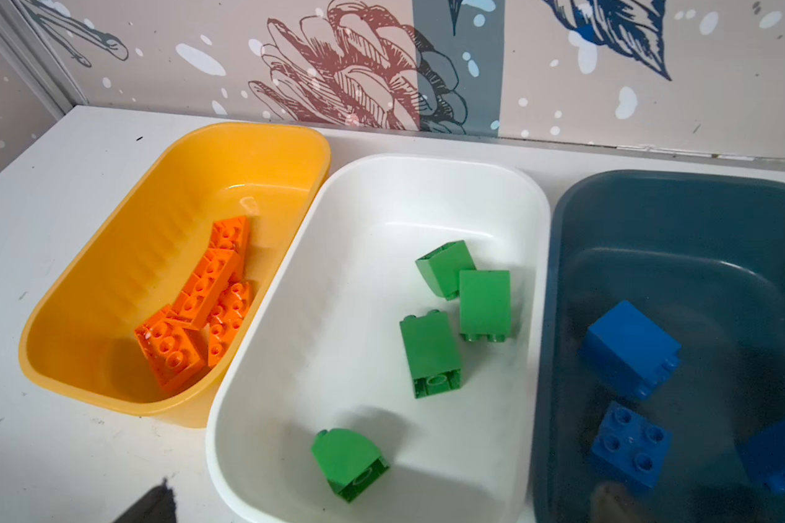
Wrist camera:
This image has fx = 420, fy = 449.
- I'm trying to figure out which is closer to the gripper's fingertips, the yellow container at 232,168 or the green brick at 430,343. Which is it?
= green brick
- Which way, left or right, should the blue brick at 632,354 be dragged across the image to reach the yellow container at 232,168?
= left
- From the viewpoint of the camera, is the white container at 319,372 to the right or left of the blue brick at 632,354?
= left
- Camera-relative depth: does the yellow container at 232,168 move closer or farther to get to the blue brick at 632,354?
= closer
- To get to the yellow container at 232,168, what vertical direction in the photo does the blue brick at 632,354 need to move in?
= up
